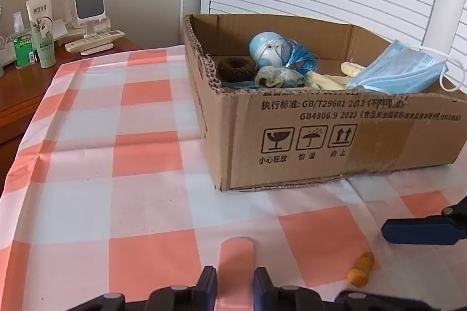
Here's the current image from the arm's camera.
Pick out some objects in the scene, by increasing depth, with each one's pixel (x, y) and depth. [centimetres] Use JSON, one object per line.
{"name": "blue face mask", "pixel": [400, 68], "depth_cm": 22.7}
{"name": "dark brown fuzzy object", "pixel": [232, 69], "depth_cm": 29.8}
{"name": "blue white ball", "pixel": [265, 48], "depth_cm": 31.0}
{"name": "green bottle", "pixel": [44, 47], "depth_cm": 47.2}
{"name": "green bottle", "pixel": [24, 54], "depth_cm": 49.5}
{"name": "white remote control", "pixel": [97, 40], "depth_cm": 54.7}

